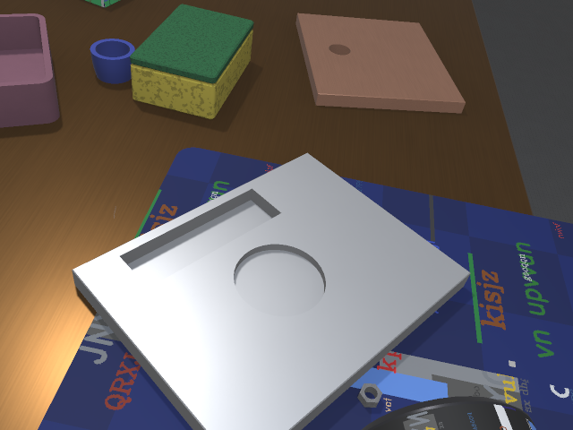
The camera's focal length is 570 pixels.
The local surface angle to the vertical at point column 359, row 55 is 90°.
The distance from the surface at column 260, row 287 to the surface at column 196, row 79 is 6.7 inches.
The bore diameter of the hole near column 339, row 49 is 0.8 inches.
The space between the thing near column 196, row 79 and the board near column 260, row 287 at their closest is 3.1 inches.
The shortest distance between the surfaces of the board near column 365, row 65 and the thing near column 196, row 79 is 1.9 inches.
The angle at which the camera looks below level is 43°.
